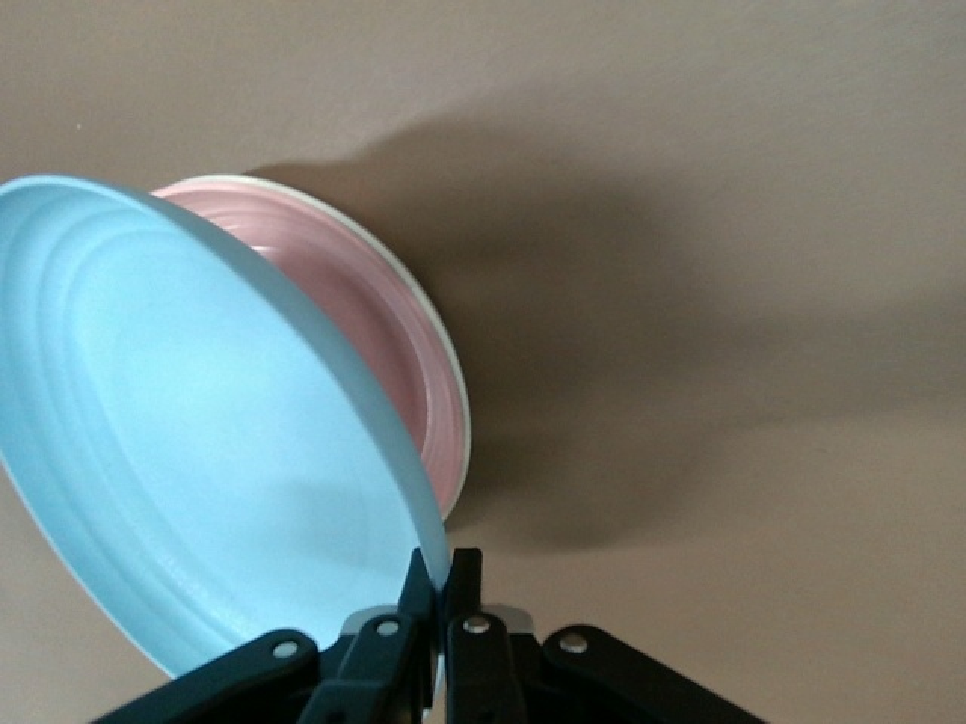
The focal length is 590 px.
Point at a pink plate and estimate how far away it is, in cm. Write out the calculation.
Pixel: (337, 263)
Endpoints: (230, 175), (469, 441)
Size in pixels = sqrt((469 - 230)**2 + (441 - 175)**2) = 358 px
Actual size ~ 14.3 cm
Distance = focal length * actual size / size in pixels = 590 * 14.3 / 358 = 23.6 cm
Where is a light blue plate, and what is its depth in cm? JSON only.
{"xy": [209, 456], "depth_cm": 19.2}
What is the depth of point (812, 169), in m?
0.19
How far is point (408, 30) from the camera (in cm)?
21.4
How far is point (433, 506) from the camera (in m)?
0.14
